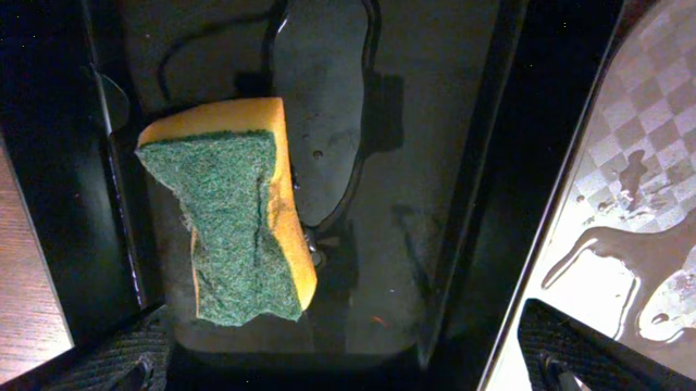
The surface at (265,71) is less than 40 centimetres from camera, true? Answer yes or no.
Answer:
Yes.
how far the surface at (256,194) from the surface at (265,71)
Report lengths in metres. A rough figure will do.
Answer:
0.05 metres.
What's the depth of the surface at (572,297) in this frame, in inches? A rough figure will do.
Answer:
8 inches.
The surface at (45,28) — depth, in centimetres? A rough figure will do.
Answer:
12 centimetres.
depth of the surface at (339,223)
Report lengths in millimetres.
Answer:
178 millimetres.
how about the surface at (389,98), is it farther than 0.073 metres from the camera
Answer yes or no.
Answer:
Yes.
